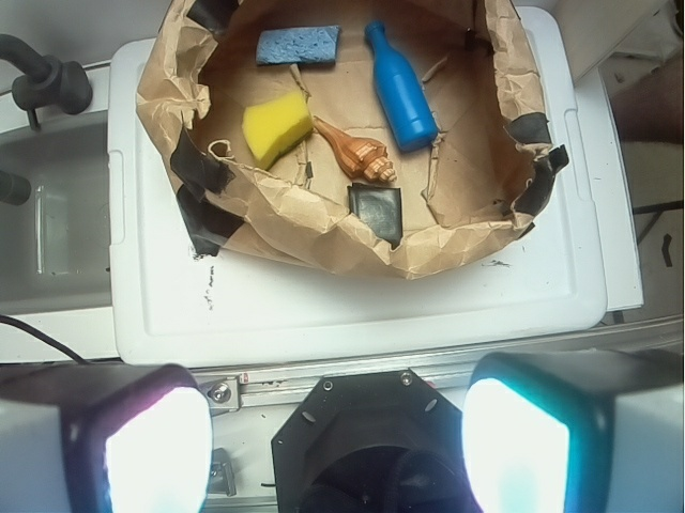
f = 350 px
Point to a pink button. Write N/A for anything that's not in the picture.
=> N/A
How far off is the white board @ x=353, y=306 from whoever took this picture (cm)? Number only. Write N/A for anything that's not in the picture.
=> 29
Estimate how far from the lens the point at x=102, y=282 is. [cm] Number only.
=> 30
